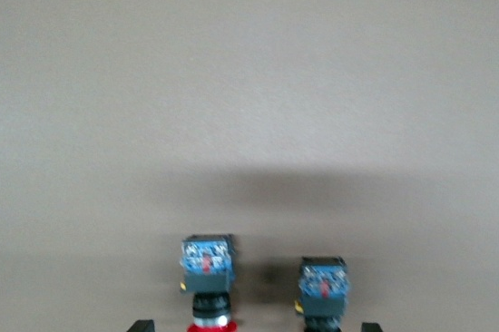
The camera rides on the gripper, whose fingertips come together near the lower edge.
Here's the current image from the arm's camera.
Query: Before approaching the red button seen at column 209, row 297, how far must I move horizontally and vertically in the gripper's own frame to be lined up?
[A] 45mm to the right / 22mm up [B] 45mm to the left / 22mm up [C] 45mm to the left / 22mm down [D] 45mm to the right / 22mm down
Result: [C]
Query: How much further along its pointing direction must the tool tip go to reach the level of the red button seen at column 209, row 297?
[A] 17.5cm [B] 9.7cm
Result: [B]
